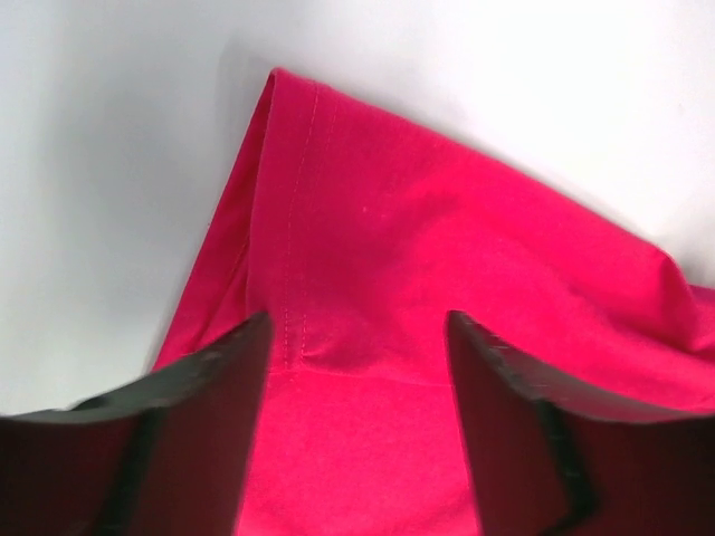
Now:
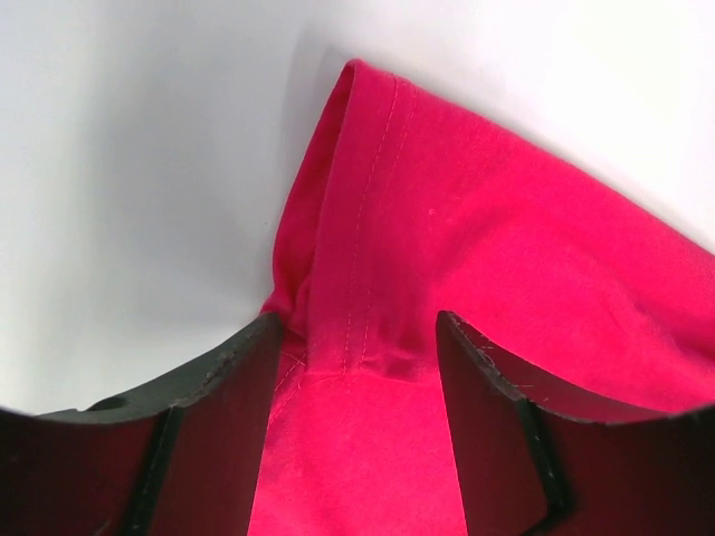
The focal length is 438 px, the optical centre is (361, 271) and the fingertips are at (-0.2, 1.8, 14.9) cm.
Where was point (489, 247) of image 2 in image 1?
[425, 240]
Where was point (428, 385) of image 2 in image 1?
[374, 378]
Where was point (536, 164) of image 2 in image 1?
[464, 161]
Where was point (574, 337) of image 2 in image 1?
[516, 323]
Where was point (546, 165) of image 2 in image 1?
[473, 162]
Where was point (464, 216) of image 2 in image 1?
[397, 212]
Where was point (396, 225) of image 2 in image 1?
[330, 222]
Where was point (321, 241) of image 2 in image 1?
[254, 241]
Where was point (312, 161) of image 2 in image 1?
[244, 164]
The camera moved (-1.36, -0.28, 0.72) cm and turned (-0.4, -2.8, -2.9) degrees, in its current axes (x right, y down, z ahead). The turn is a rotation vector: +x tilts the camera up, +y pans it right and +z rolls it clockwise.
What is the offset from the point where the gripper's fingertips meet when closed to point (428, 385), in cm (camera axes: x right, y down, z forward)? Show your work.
In image 1: (374, 378)
Lens distortion: small
With the camera's turn undone = (374, 378) rotated by (0.4, 2.8, 2.9) degrees = (390, 376)
Shift in x = 390 - 428 = -38 px
Pixels from centre = 390 - 361 = 29 px
Depth = (focal length * move right - pixels from centre * move ahead) / shift = (438 * (-1.36) - 29 * 0.72) / (-38) = (-595.68 - 20.88) / (-38) = -616.56 / (-38) = 16.2 cm
Right of the camera = (x - centre x) * depth / focal length = (428 - 361) * 16.2 / 438 = 2.5 cm
Down from the camera = (y - centre y) * depth / focal length = (385 - 271) * 16.2 / 438 = 4.2 cm
From the fingertips = (right, down, depth) - fingertips = (2.5, 4.2, 16.2) - (-0.2, 1.8, 14.9) = (2.7, 2.4, 1.3) cm
Would the fingertips close on that exact spot? no
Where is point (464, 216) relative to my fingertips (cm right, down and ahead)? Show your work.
In image 1: (397, 212)
Lens distortion: small
With the camera's turn undone = (397, 212) rotated by (0.4, 2.8, 2.9) degrees = (422, 211)
Shift in x = 422 - 464 = -42 px
Pixels from centre = 422 - 361 = 61 px
Depth = (focal length * move right - pixels from centre * move ahead) / shift = (438 * (-1.36) - 61 * 0.72) / (-42) = (-595.68 - 43.92) / (-42) = -639.6 / (-42) = 15.2 cm
Right of the camera = (x - centre x) * depth / focal length = (464 - 361) * 15.2 / 438 = 3.6 cm
Down from the camera = (y - centre y) * depth / focal length = (216 - 271) * 15.2 / 438 = -1.9 cm
From the fingertips = (right, down, depth) - fingertips = (3.6, -1.9, 15.2) - (-0.2, 1.8, 14.9) = (3.8, -3.7, 0.3) cm
Would the fingertips close on that exact spot? no
